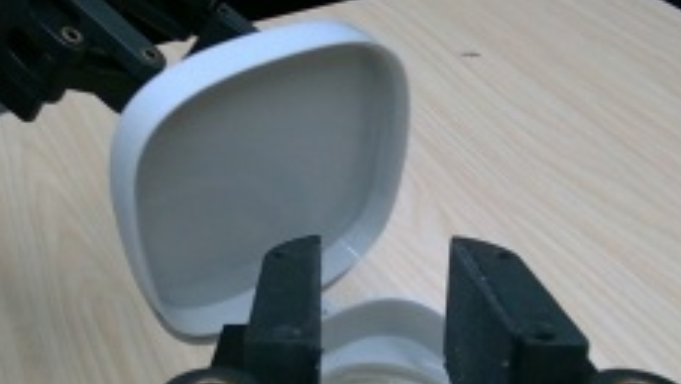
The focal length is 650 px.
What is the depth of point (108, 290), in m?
0.31
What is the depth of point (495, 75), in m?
0.46
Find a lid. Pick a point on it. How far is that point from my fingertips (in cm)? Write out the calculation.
Where the fingertips would meet: pixel (379, 299), depth ≈ 11.2 cm
Lid: pixel (263, 135), depth ≈ 15.3 cm
Forward = object depth - fingertip depth = 15.3 - 11.2 = 4.1 cm
Right of the fingertips ≈ -2.4 cm
Down from the fingertips ≈ -3.6 cm
Distance = √(forward² + right² + down²) = √(4.1² + (-2.4)² + (-3.6)²) = 6.0 cm
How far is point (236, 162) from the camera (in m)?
0.15
